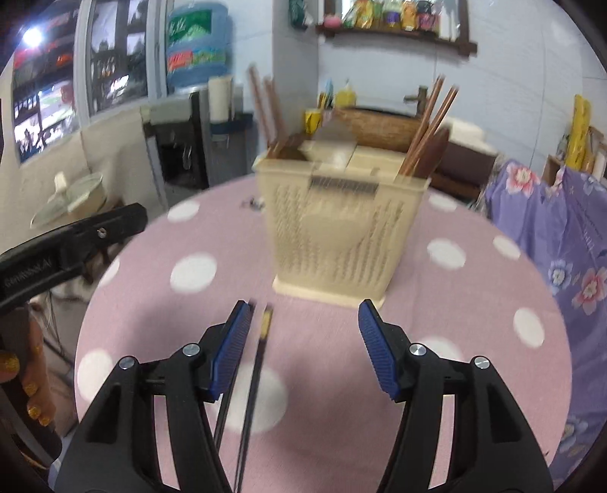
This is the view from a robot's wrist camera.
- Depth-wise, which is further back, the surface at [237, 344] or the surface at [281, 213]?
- My answer is the surface at [281, 213].
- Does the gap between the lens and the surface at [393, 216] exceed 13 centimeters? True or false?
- True.
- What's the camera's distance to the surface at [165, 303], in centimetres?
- Roughly 25.4 centimeters.
